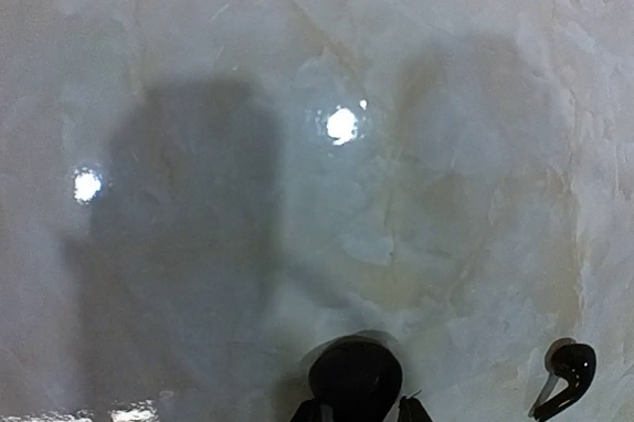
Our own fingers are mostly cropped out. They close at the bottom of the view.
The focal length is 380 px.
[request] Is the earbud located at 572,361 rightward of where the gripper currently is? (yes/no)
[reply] Yes
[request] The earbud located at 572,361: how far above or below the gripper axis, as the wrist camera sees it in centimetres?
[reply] Up by 0.2 cm
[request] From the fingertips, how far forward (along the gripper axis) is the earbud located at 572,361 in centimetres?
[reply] 1.2 cm
